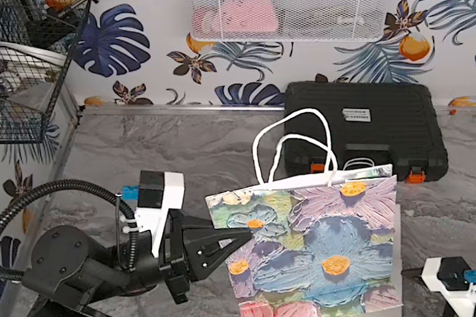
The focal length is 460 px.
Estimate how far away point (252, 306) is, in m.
0.632
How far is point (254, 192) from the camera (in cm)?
50.6
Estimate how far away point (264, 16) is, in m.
0.892
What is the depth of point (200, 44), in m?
1.131
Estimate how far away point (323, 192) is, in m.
0.503
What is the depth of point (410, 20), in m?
1.070
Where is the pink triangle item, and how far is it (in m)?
(248, 9), 0.908 m
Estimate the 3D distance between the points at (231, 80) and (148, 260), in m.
0.771
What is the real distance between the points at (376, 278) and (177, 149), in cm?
67.7
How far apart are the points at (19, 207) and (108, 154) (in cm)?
78.3
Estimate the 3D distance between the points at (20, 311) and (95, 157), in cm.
39.3
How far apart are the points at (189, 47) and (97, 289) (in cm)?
75.9
